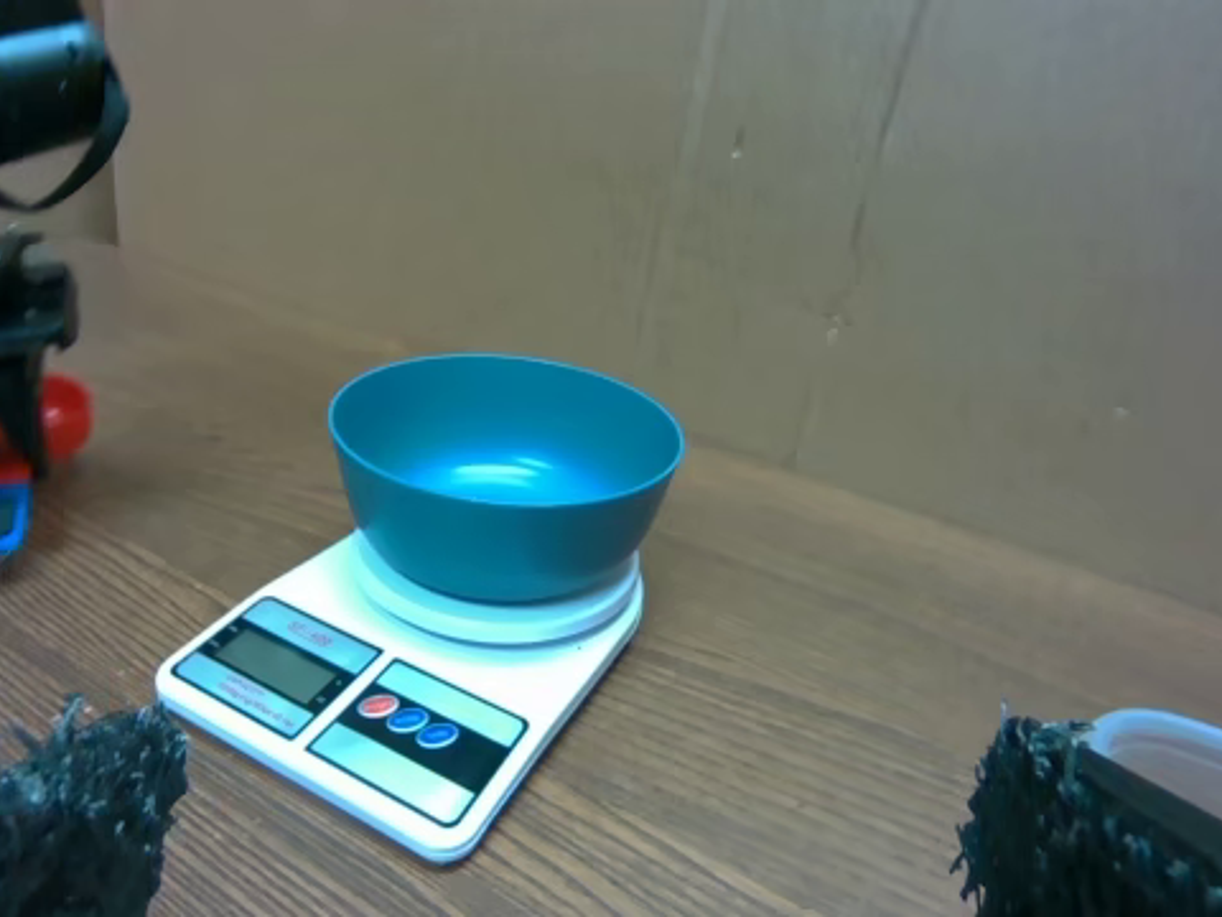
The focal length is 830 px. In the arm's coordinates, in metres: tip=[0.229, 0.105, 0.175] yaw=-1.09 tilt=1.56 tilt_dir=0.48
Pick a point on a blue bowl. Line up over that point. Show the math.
Blue bowl: pixel (510, 457)
Going straight down, the gripper lands: below the picture
Gap right in the picture ≈ -0.028 m
Gap up in the picture ≈ 0.355 m
Picture right, in the arm's axes = (cos(yaw), sin(yaw)) = (cos(-1.09), sin(-1.09)) = (0.462, -0.887)
Picture up, in the arm's axes = (-sin(yaw), cos(yaw)) = (0.887, 0.462)
Move = gap right × picture right + gap up × picture up = -0.028 × (0.462, -0.887) + 0.355 × (0.887, 0.462) = (0.302, 0.189) m
Goal = tip + move = (0.229, 0.105) + (0.302, 0.189) = (0.531, 0.294) m
Distance to move = √(0.302² + 0.189²) = 0.356 m
Lined up already (within 0.02 m)? 0.356 ≥ 0.02, so no
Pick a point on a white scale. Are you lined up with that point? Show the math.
White scale: pixel (398, 691)
Going straight down, the gripper lands: below the picture
Gap right in the picture ≈ -0.055 m
Gap up in the picture ≈ 0.191 m
Picture right, in the arm's axes = (cos(yaw), sin(yaw)) = (cos(-1.09), sin(-1.09)) = (0.462, -0.887)
Picture up, in the arm's axes = (-sin(yaw), cos(yaw)) = (0.887, 0.462)
Move = gap right × picture right + gap up × picture up = -0.055 × (0.462, -0.887) + 0.191 × (0.887, 0.462) = (0.144, 0.137) m
Goal = tip + move = (0.229, 0.105) + (0.144, 0.137) = (0.373, 0.242) m
Distance to move = √(0.144² + 0.137²) = 0.199 m
Lined up (within 0.02 m)? 0.199 ≥ 0.02, so no
